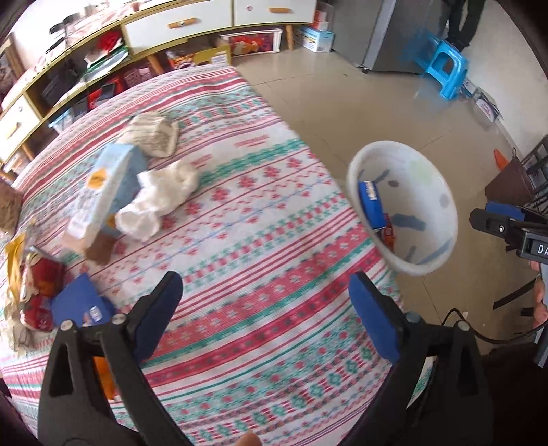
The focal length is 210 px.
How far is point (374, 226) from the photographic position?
20.6 cm

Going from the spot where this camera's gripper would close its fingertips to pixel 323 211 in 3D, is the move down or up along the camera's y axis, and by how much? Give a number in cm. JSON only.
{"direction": "up", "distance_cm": 3.9}

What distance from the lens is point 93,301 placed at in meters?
0.130

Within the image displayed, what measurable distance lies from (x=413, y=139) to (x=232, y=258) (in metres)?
0.942

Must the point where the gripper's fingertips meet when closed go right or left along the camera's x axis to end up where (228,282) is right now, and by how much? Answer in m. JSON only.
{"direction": "left", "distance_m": 0.029}

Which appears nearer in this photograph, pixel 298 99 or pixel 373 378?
pixel 373 378

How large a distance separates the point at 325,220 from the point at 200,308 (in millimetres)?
135

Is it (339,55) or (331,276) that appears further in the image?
(339,55)

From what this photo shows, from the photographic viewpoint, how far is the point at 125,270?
158 mm

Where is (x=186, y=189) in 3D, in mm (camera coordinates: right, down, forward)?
(-68, -23, 173)

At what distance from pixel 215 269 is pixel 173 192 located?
74 millimetres

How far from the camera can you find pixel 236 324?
0.147 metres

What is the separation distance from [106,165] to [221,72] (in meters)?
0.247

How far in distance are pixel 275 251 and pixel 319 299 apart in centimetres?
5.4

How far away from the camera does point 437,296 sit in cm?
45.4

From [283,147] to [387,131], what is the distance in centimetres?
73.6

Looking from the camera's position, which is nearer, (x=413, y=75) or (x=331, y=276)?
(x=331, y=276)

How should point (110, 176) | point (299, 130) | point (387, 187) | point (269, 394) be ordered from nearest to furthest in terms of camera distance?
point (269, 394)
point (110, 176)
point (387, 187)
point (299, 130)

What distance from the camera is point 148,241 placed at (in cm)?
17.1

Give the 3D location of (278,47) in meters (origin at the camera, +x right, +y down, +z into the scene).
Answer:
(0.079, -0.950, 0.906)

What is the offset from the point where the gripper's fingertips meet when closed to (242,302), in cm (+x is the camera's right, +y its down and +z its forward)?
(-1.7, 3.3, 2.4)

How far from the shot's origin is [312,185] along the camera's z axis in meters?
0.206

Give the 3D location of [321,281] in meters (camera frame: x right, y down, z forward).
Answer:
(0.046, 0.054, 0.164)

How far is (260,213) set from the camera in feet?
0.609

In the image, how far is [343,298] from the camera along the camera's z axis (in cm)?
16.1

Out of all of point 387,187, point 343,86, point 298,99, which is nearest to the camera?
point 387,187

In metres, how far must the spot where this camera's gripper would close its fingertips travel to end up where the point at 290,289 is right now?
0.042
